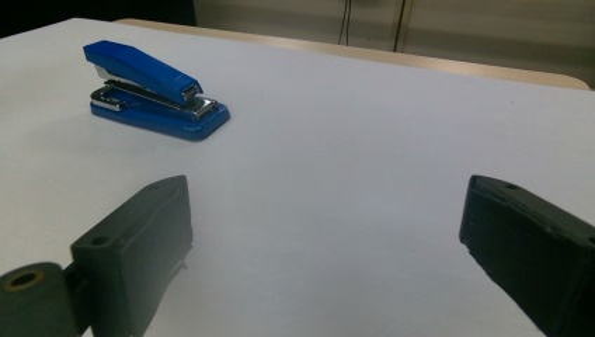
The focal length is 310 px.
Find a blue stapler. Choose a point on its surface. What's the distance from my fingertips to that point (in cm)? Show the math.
Where the fingertips would meet: pixel (321, 185), depth ~ 11.2 cm
Blue stapler: pixel (148, 98), depth ~ 26.4 cm
Forward = object depth - fingertip depth = 26.4 - 11.2 = 15.2 cm
Right of the fingertips ~ -13.8 cm
Down from the fingertips ~ -6.7 cm
Total distance = sqrt(forward**2 + right**2 + down**2) = sqrt(15.2**2 + (-13.8)**2 + (-6.7)**2) = 21.6 cm
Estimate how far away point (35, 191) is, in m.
0.208
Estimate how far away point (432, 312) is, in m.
0.141
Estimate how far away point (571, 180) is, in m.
0.206
